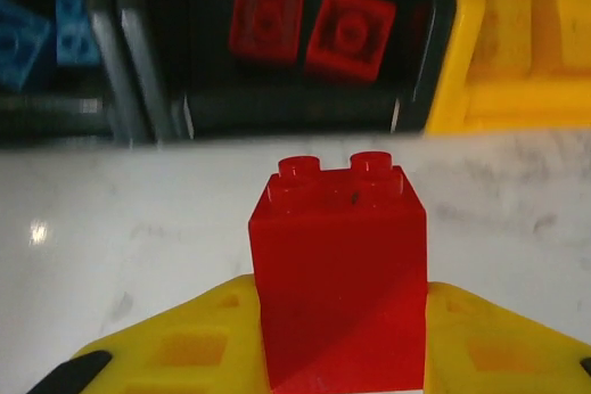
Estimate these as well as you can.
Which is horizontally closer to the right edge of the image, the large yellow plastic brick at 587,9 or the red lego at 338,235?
The large yellow plastic brick.
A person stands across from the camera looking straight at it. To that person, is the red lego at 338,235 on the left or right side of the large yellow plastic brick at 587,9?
Right.
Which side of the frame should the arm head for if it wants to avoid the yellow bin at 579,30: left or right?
Left.
